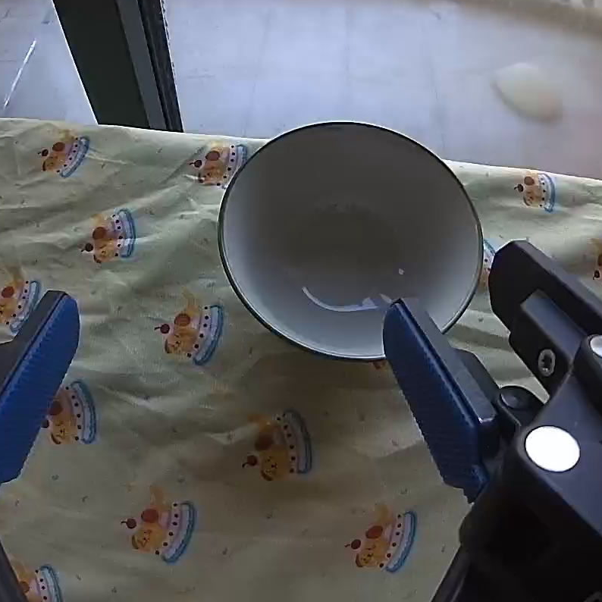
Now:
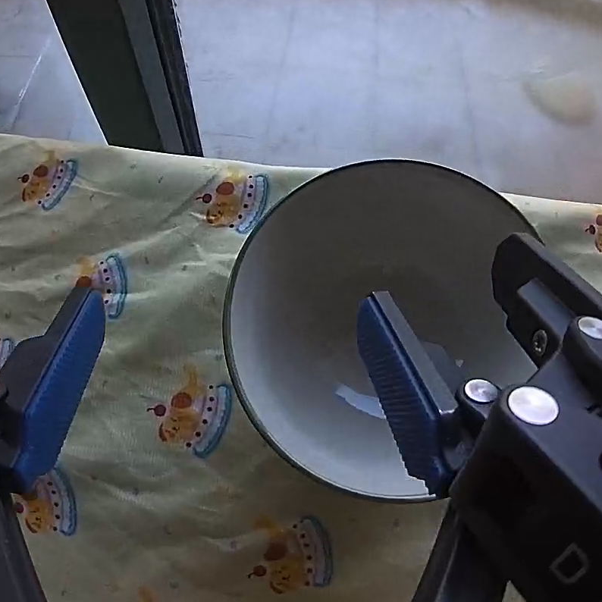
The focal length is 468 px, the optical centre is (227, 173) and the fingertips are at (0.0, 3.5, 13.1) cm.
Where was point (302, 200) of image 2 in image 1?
[269, 155]
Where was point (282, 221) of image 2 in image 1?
[255, 173]
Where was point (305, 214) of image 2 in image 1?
[275, 163]
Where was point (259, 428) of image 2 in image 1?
[261, 328]
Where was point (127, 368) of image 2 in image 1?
[138, 295]
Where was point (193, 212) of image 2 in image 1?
[187, 174]
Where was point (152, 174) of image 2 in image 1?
[152, 147]
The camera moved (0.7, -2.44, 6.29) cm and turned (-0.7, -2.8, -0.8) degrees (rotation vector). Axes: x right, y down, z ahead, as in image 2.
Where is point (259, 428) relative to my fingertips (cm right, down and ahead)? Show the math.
Same point in image 1: (261, 328)
Lens distortion: too large to triangulate
Depth: about 12.6 cm
Right of the camera: about 1.0 cm
Down from the camera: about 7.7 cm
Offset = (right, down, depth) - fingertips = (1.0, 7.7, 12.6) - (0.0, 3.5, 13.1) = (1.0, 4.2, -0.5) cm
Between the fingers? no
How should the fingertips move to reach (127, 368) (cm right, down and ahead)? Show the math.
Same point in image 1: (138, 295)
Lens distortion: too large to triangulate
Depth: about 20.5 cm
Right of the camera: about -4.7 cm
Down from the camera: about 9.2 cm
Offset = (right, down, depth) - fingertips = (-4.7, 9.2, 20.5) - (0.0, 3.5, 13.1) = (-4.7, 5.7, 7.4) cm
Between the fingers? no
